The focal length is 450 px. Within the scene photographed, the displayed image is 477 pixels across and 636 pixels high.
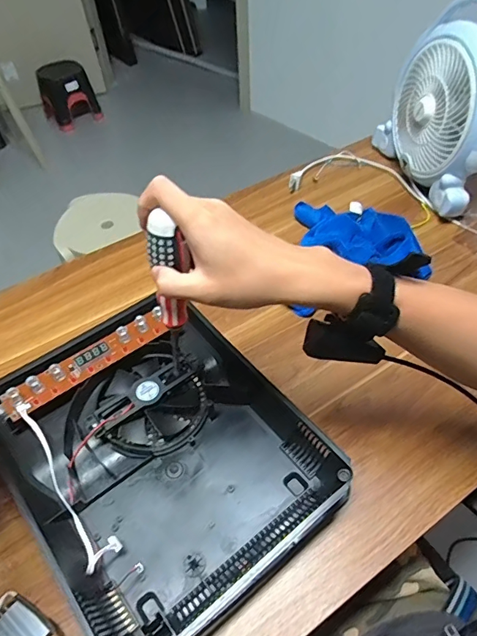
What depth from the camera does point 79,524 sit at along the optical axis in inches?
17.10

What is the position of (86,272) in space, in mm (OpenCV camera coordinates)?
(-221, -64, 683)

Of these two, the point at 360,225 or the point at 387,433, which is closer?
the point at 387,433

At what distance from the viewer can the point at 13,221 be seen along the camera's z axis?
214.6 centimetres

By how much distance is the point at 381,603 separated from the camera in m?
0.518

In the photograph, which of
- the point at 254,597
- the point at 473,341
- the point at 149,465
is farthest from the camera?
the point at 149,465

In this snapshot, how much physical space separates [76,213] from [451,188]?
869 millimetres

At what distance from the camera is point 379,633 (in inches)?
19.17

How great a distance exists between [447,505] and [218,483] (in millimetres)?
244

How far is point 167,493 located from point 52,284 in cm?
37.1

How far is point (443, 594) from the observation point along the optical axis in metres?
0.540

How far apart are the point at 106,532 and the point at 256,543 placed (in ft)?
0.485

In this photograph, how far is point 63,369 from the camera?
1.705 feet

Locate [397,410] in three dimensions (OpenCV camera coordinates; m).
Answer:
(0.188, 0.109, 0.513)

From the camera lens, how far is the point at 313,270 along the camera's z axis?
35.0cm

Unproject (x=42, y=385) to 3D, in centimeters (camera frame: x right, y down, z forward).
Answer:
(-21.6, 7.6, 51.0)

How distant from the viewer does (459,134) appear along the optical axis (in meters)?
0.700

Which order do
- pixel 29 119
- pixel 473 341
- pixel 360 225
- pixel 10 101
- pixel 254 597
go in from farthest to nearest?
pixel 29 119 > pixel 10 101 > pixel 360 225 > pixel 254 597 > pixel 473 341

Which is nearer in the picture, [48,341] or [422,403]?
[422,403]

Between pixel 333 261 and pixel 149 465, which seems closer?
pixel 333 261

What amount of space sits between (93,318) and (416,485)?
1.528 ft

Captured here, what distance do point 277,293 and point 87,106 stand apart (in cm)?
254.8

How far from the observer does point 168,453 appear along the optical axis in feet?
1.592
